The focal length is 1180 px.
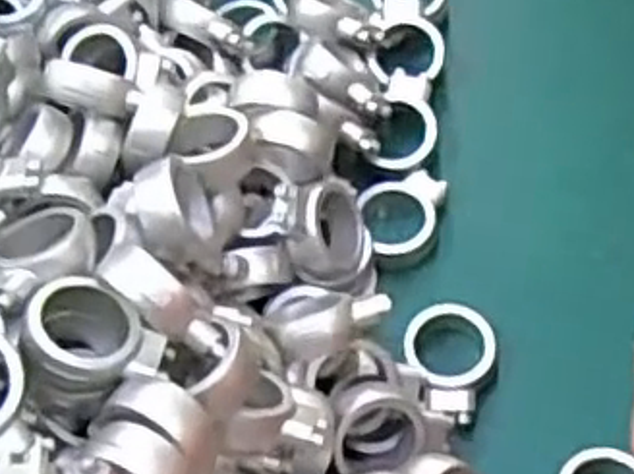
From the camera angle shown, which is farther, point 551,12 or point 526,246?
point 551,12

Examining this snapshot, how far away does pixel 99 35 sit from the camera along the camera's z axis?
0.344 m

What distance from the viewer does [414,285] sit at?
1.144ft

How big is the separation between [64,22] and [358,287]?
0.395ft

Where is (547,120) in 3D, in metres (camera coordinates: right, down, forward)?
(0.075, -0.038, 0.383)

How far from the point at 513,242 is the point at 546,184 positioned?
0.080 feet

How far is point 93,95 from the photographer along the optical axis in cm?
31.2

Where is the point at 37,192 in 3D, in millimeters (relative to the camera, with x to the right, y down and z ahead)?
(-70, -11, 293)

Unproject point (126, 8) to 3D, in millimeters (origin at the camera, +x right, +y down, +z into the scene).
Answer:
(-58, -70, 360)

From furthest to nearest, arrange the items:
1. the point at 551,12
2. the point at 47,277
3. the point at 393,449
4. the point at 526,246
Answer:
the point at 551,12, the point at 526,246, the point at 393,449, the point at 47,277

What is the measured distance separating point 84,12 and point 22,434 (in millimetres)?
156

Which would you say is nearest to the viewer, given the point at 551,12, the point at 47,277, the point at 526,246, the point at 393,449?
the point at 47,277

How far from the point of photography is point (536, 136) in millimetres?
380

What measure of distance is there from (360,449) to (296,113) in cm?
9.3

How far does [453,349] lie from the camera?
34.1 cm

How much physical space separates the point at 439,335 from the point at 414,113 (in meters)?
0.073

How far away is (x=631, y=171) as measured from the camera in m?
0.371

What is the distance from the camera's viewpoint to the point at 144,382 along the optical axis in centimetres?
25.6

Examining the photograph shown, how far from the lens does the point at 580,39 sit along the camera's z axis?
398 millimetres

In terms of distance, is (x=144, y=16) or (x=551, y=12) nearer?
(x=144, y=16)

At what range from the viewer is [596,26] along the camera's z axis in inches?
15.78

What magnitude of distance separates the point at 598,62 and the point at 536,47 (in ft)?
0.069
